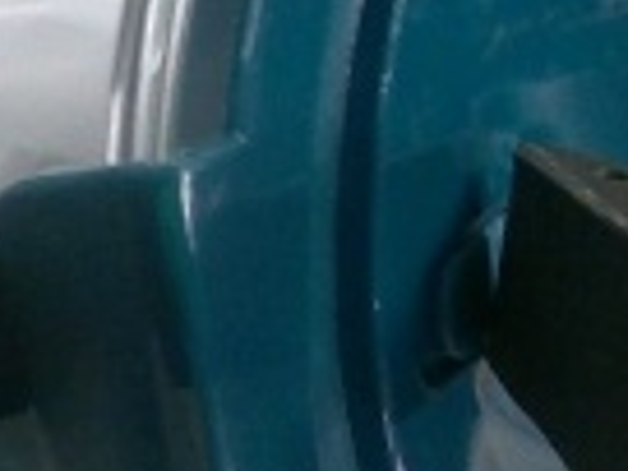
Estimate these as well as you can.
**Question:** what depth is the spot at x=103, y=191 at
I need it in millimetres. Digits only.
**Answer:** 76

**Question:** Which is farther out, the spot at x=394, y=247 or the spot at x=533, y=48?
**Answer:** spot at x=533, y=48

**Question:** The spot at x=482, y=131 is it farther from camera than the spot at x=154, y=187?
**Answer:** yes

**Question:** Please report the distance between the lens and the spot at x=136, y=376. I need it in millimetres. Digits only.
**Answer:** 79

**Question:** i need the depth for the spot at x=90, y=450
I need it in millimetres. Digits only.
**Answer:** 83

